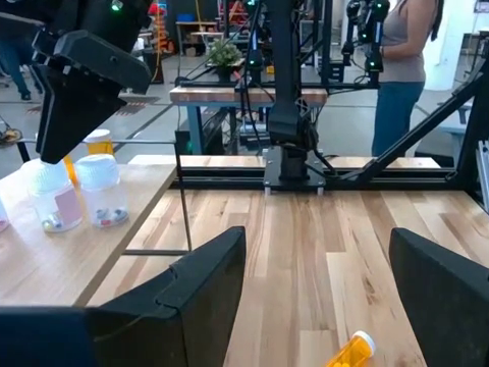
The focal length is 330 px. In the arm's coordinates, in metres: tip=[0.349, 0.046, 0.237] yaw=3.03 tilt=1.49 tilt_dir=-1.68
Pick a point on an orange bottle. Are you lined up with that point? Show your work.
Orange bottle: pixel (357, 352)
Going straight down, the gripper lands: below the image
Offset right in the image ≈ 0.054 m
Offset up in the image ≈ 0.146 m
Image right, in the arm's axes = (cos(yaw), sin(yaw)) = (cos(3.03), sin(3.03)) = (-0.994, 0.111)
Image up, in the arm's axes = (-sin(yaw), cos(yaw)) = (-0.111, -0.994)
Move = offset right * image right + offset up * image up = 0.054 * (-0.994, 0.111) + 0.146 * (-0.111, -0.994) = (-0.070, -0.139) m
Goal = tip + move = (0.349, 0.046) + (-0.070, -0.139) = (0.279, -0.093) m
Length of the move = sqrt((-0.070)^2 + (-0.139)^2) = 0.156 m
Lined up (within 0.02 m)? 0.156 >= 0.02, so no
